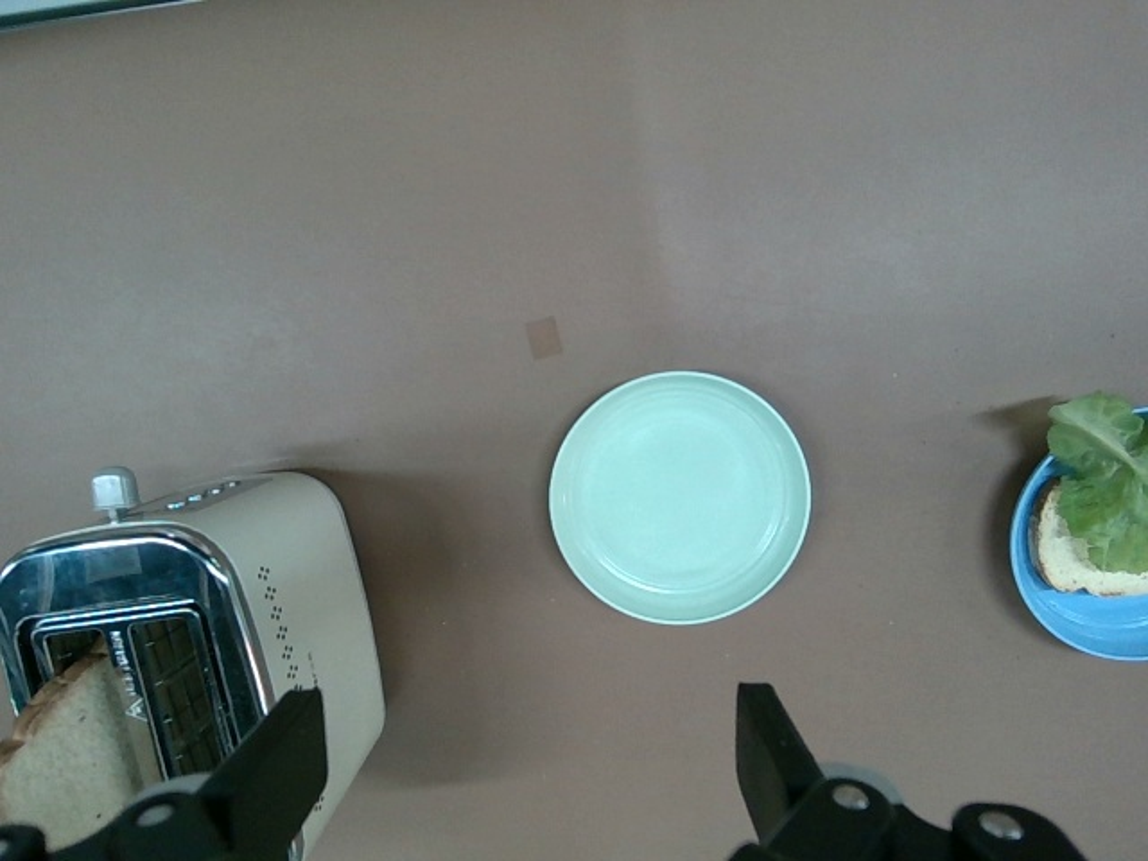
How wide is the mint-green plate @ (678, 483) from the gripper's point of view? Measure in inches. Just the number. 8
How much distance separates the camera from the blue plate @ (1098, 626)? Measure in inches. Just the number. 21
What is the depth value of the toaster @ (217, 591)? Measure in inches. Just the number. 15
